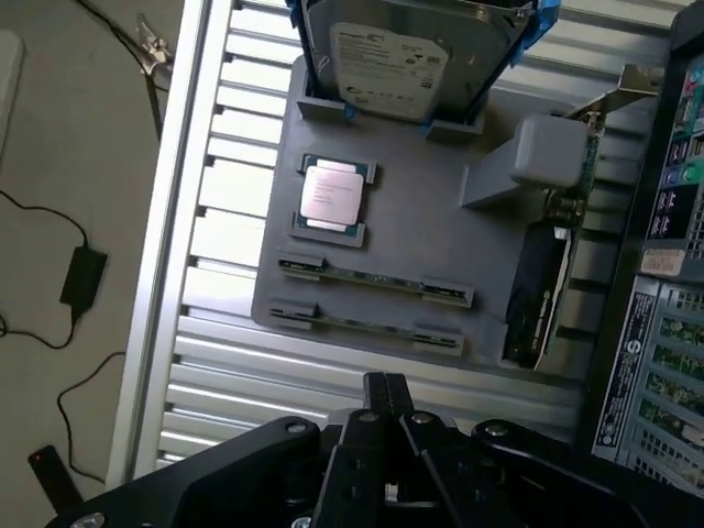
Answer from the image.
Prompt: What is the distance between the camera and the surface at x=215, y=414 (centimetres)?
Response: approx. 35.4 centimetres

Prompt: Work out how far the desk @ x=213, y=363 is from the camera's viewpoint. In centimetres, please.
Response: approx. 35.3 centimetres

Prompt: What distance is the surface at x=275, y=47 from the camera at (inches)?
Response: approx. 13.1 inches

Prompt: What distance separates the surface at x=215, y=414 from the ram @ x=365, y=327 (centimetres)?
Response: approx. 14.7 centimetres

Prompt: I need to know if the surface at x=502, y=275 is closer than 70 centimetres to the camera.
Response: yes

